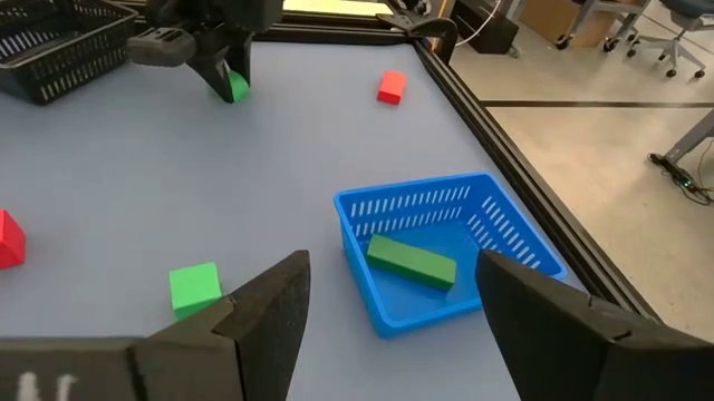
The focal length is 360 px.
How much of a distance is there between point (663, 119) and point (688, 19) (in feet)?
3.54

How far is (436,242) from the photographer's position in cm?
32.9

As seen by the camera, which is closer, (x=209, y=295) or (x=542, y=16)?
(x=209, y=295)

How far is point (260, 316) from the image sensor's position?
6.6 cm

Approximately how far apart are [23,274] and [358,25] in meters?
0.54

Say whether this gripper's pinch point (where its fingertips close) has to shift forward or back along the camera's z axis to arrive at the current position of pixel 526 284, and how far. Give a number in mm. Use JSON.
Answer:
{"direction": "back", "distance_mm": 30}

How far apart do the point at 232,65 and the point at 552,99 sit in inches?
100.12

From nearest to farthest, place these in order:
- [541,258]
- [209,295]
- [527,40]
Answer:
[209,295] → [541,258] → [527,40]

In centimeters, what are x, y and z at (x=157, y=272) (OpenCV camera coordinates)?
(-14.8, 5.2, 26.4)

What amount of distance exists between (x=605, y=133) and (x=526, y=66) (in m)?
0.79

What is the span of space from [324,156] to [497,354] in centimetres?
24.3

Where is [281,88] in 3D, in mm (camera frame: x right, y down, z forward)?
(-97, -142, 450)

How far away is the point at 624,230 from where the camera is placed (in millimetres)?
1681

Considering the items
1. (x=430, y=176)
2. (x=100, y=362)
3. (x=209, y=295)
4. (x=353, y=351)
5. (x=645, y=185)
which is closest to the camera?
(x=100, y=362)

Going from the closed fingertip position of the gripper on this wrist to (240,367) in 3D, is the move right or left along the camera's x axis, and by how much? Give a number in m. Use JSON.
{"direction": "left", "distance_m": 0.030}

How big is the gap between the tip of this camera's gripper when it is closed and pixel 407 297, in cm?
18.9

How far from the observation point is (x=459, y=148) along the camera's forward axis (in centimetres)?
43.3

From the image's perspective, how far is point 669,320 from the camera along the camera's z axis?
137.9 cm

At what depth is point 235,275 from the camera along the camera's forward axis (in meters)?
0.27

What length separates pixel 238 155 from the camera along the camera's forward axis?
0.36 metres

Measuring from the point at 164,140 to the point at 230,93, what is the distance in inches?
3.55

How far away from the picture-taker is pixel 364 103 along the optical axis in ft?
1.52

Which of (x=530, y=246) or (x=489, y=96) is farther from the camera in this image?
(x=489, y=96)

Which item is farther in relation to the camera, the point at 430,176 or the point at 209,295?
the point at 430,176

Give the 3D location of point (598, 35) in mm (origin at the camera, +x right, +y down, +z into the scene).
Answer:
(2084, -1456, 3098)

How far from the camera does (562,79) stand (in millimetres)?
2661

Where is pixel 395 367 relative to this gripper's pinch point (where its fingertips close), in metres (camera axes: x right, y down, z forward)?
(0.015, 0.096, 0.141)
